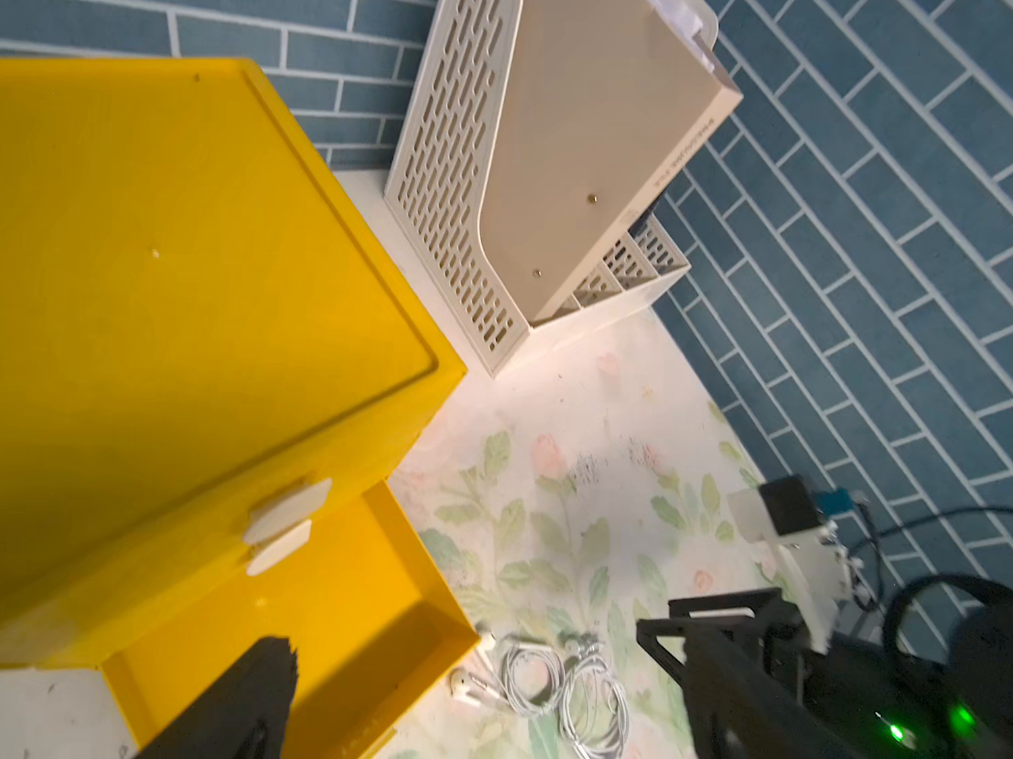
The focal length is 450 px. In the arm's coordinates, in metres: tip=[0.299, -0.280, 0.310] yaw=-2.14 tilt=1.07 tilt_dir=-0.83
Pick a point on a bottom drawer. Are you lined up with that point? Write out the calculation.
Bottom drawer: at (359, 600)
Going straight down, the gripper lands at: (389, 655)
Gap right in the picture: about 0.030 m (as if seen from straight overhead; perspective puts the point's pixel left of the landing spot)
Gap up in the picture: about 0.043 m
Picture right, in the arm's axes = (cos(yaw), sin(yaw)) = (cos(-2.14), sin(-2.14)) = (-0.539, -0.842)
Picture up, in the arm's axes = (-sin(yaw), cos(yaw)) = (0.842, -0.539)
Move = gap right * picture right + gap up * picture up = 0.030 * (-0.539, -0.842) + 0.043 * (0.842, -0.539) = (0.020, -0.048) m
Target = tip + move = (0.299, -0.280) + (0.020, -0.048) = (0.319, -0.328) m
Length of the move = sqrt(0.020^2 + (-0.048)^2) = 0.052 m
Lined up (within 0.02 m)? 0.052 >= 0.02, so no
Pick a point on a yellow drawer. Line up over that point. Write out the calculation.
Yellow drawer: at (147, 339)
Going straight down, the gripper lands at: (389, 655)
Gap right in the picture: about -0.100 m
Gap up in the picture: about 0.094 m
Picture right, in the arm's axes = (cos(yaw), sin(yaw)) = (cos(-2.14), sin(-2.14)) = (-0.539, -0.842)
Picture up, in the arm's axes = (-sin(yaw), cos(yaw)) = (0.842, -0.539)
Move = gap right * picture right + gap up * picture up = -0.100 * (-0.539, -0.842) + 0.094 * (0.842, -0.539) = (0.133, 0.034) m
Target = tip + move = (0.299, -0.280) + (0.133, 0.034) = (0.432, -0.246) m
Length of the move = sqrt(0.133^2 + 0.034^2) = 0.137 m
Lined up already (within 0.02 m)? 0.137 >= 0.02, so no
